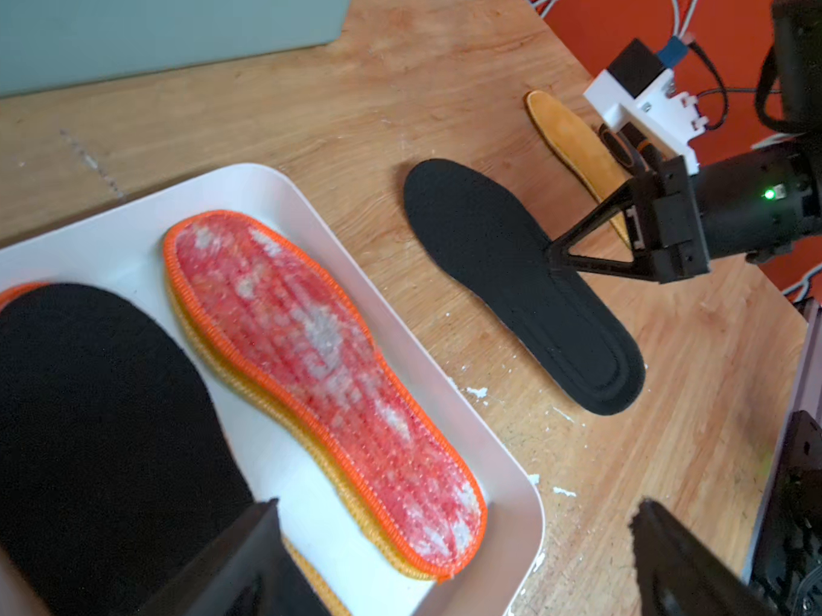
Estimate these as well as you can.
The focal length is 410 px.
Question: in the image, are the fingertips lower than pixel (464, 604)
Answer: no

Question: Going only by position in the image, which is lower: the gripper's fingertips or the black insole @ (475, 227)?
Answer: the gripper's fingertips

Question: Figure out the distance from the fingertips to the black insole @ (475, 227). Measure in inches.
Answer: 10.6 inches

